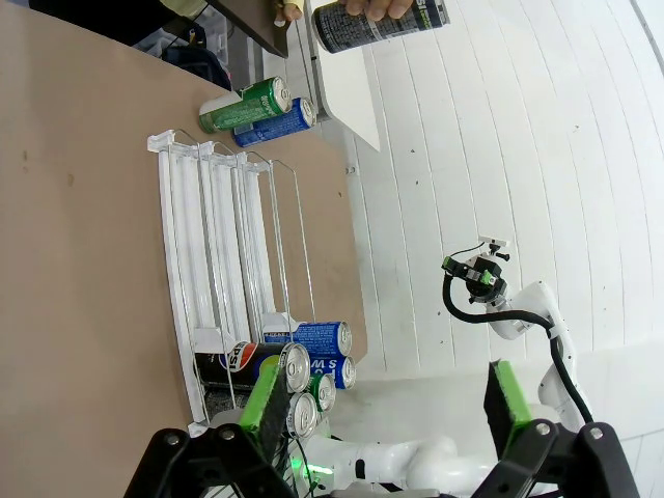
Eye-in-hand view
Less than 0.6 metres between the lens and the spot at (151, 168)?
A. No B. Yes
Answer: B.
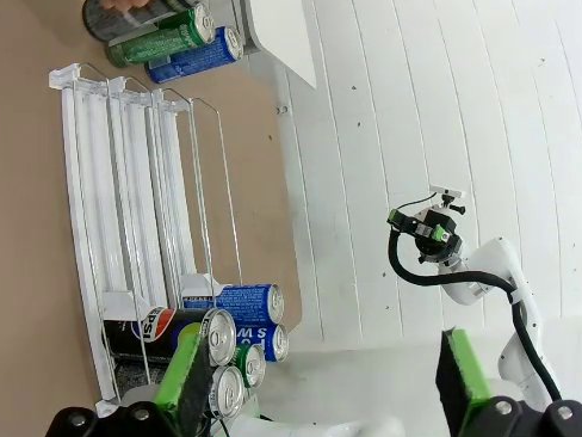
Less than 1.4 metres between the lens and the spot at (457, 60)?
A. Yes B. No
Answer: B.
